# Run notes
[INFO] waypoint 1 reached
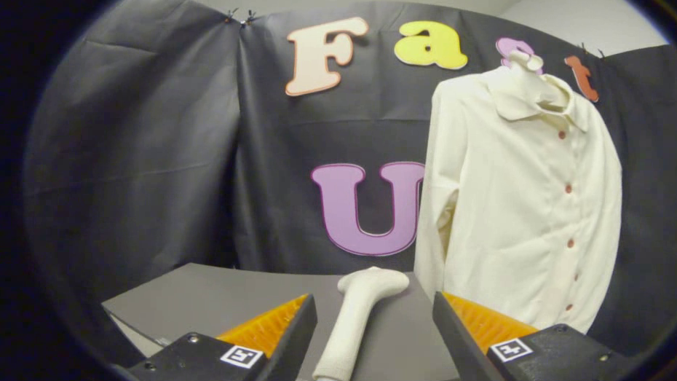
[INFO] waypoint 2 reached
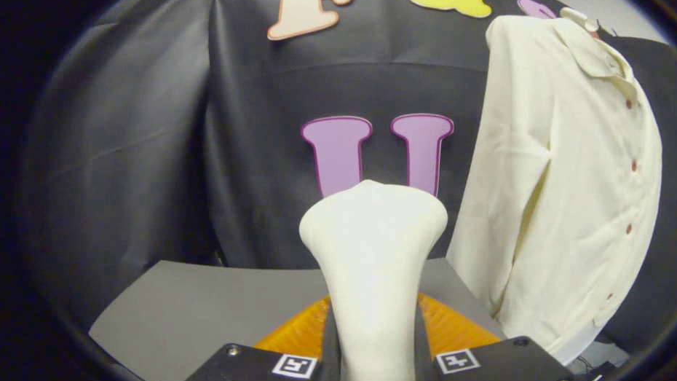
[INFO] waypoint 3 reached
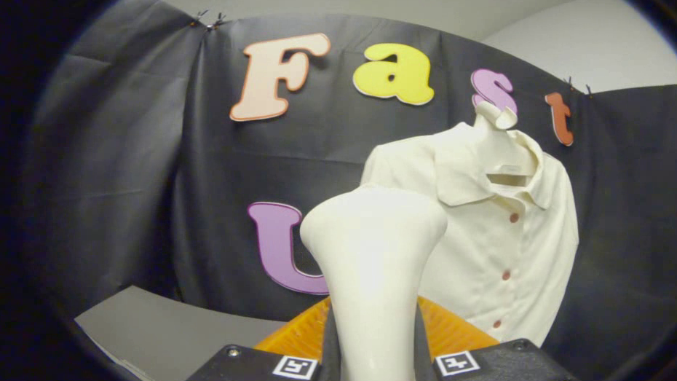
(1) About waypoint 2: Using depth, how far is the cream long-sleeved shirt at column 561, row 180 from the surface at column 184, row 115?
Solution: Around 55.3cm.
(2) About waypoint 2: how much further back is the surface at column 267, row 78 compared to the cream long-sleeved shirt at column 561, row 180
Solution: The surface at column 267, row 78 is 30.8cm farther back.
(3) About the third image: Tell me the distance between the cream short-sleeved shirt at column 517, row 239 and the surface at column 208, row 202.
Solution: I'd say 67.8cm.
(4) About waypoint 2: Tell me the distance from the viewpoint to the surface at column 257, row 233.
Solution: I'd estimate 53.5cm.
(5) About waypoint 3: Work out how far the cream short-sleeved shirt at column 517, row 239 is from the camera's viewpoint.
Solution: Somewhere near 25.6cm.
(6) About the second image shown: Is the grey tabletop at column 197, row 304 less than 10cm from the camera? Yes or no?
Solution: no
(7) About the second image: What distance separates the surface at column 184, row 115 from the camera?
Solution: About 36.1cm from the camera.
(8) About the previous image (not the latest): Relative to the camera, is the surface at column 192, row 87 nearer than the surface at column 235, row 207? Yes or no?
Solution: yes
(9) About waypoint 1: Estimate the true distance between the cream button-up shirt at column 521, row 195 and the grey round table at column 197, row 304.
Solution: The distance is about 52.3cm.
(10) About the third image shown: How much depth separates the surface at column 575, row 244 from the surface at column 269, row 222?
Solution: Roughly 34.4cm.
